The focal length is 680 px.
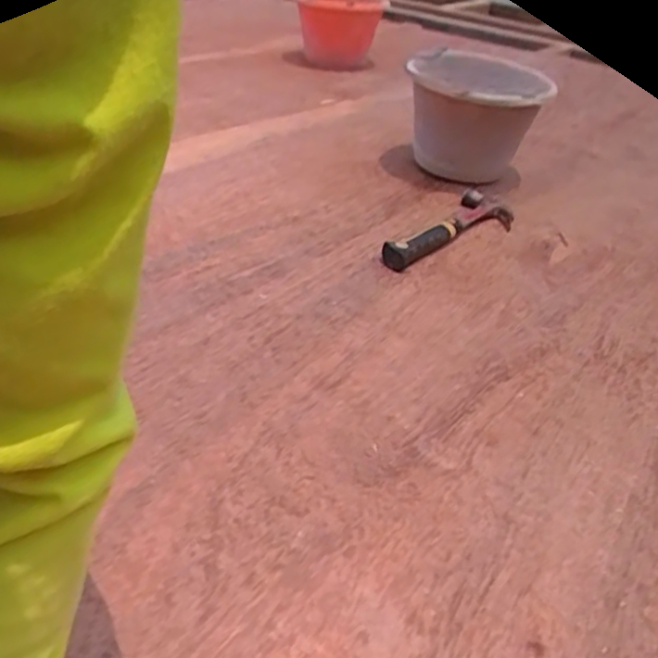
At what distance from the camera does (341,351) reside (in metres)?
0.703

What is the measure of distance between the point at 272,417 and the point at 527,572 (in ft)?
0.811

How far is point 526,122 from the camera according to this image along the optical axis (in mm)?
1013

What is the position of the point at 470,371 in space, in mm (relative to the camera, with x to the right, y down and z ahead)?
(144, 43, 690)

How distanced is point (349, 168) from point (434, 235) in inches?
12.87

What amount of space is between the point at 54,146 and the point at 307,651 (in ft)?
1.212

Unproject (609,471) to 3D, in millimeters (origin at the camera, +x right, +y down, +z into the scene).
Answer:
(247, 125, 595)

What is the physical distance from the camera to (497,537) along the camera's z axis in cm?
52.0

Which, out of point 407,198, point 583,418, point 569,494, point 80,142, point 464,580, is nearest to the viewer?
point 80,142

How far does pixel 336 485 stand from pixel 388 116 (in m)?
0.916

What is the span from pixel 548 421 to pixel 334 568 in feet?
0.882

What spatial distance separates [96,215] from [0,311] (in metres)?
0.040

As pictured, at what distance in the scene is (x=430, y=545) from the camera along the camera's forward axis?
0.512 meters

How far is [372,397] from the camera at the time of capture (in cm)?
64.7

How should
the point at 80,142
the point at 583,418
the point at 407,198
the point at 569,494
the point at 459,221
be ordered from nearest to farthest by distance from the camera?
the point at 80,142, the point at 569,494, the point at 583,418, the point at 459,221, the point at 407,198

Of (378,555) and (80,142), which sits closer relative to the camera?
(80,142)

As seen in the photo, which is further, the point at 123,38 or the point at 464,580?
the point at 464,580

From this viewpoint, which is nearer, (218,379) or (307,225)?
(218,379)

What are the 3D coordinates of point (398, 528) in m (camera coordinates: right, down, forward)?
(0.054, 0.153, 0.519)

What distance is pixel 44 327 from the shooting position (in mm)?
205

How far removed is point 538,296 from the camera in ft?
2.779

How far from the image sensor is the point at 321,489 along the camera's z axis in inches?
21.49

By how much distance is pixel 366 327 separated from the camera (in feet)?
2.432
